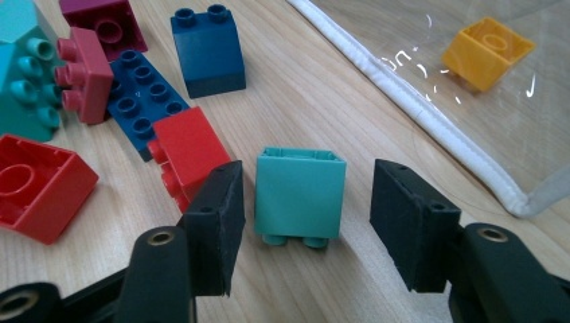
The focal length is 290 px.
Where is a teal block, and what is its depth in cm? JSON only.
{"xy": [300, 178], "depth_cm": 8.7}
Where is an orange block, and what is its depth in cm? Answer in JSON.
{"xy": [487, 47], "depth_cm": 15.6}
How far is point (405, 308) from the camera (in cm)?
10.8
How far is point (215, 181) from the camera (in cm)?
8.1
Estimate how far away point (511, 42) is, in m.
0.159
